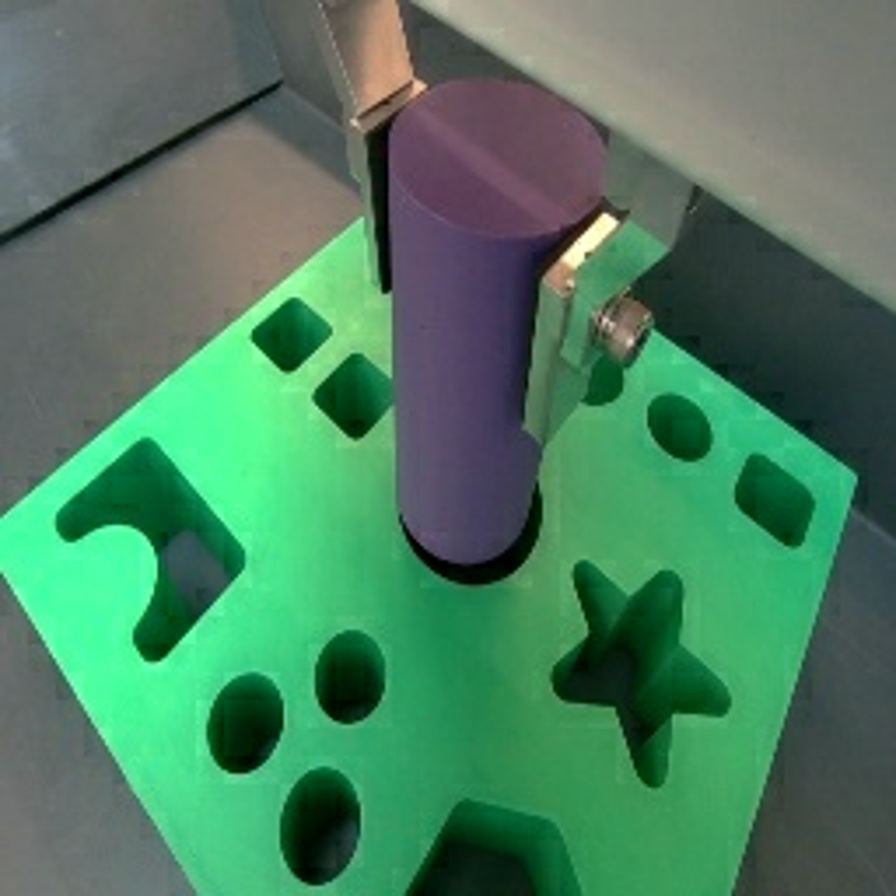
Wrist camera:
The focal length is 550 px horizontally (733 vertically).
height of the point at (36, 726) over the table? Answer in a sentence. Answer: Its height is 0.00 meters.
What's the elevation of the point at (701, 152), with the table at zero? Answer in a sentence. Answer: It's 0.18 meters up.
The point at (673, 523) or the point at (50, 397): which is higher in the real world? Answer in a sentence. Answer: It's the point at (673, 523).
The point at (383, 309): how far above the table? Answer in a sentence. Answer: It's 0.05 meters up.
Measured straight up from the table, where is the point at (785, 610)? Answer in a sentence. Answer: It's 0.05 meters up.
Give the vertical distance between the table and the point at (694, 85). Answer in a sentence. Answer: It's 0.18 meters up.
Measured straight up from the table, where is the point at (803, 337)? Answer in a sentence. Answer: It's 0.05 meters up.
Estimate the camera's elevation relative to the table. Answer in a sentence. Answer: It's 0.22 meters up.
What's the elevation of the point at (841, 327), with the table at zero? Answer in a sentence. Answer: It's 0.06 meters up.
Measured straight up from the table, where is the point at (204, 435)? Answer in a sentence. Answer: It's 0.05 meters up.
